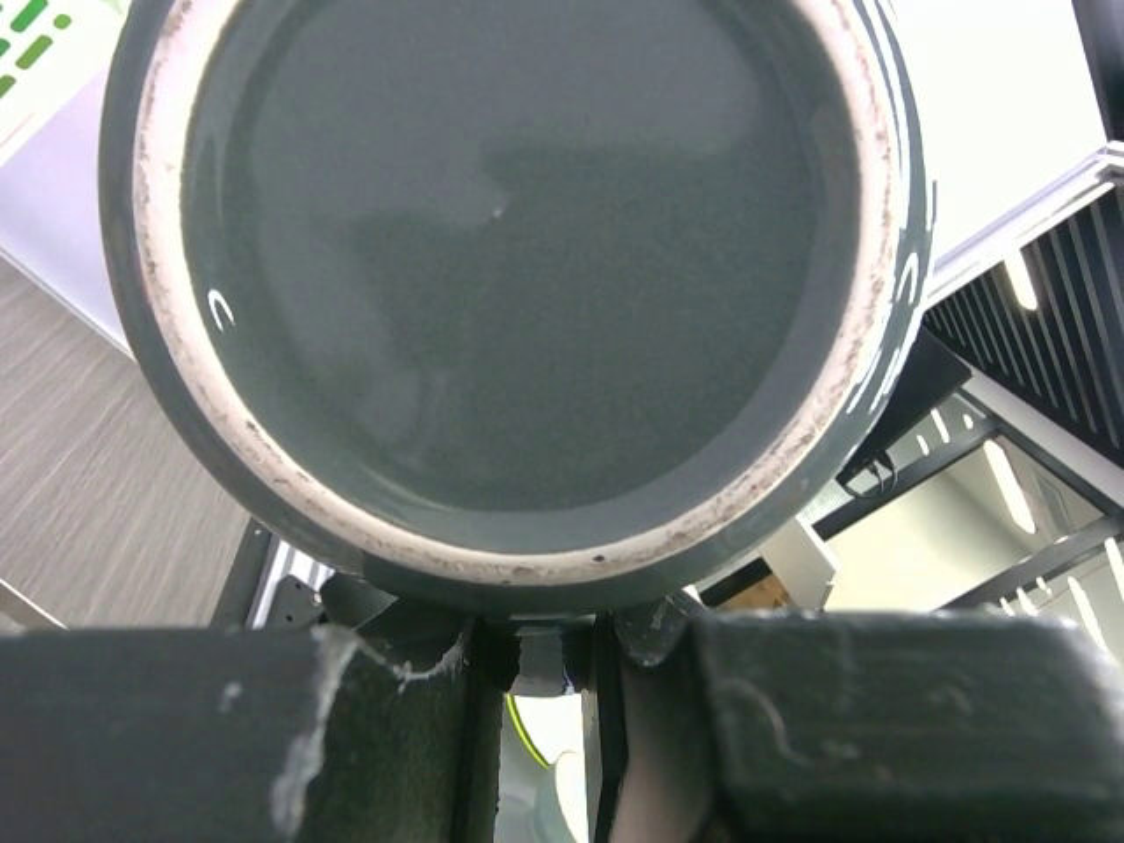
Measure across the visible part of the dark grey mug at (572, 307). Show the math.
Actual size ≈ 8.5 cm
Edge pixels: (118, 307), (919, 307)
Size in pixels = 919 − 118 = 801 px
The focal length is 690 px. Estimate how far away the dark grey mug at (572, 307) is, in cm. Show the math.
Distance = focal length × actual size / size in pixels = 690 × 8.5 / 801 = 7.3 cm
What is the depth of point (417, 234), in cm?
7.4
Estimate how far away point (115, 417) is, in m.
0.579
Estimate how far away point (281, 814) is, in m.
0.029
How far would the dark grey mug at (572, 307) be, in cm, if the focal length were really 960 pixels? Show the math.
Distance = focal length × actual size / size in pixels = 960 × 8.5 / 801 = 10.2 cm
